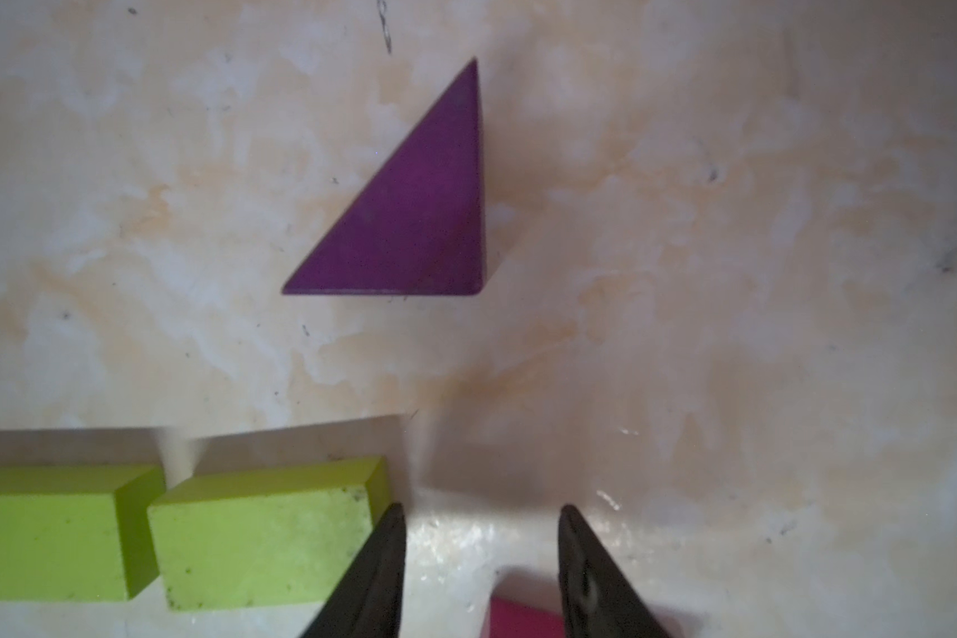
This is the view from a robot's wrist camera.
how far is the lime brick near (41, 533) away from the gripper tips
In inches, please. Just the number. 4.5
